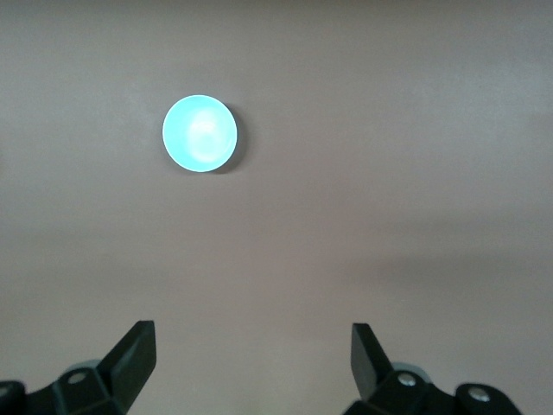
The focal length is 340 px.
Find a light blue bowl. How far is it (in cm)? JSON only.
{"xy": [200, 133], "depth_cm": 56.4}
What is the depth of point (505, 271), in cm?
59.1
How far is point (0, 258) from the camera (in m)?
0.630
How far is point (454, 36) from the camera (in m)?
0.529
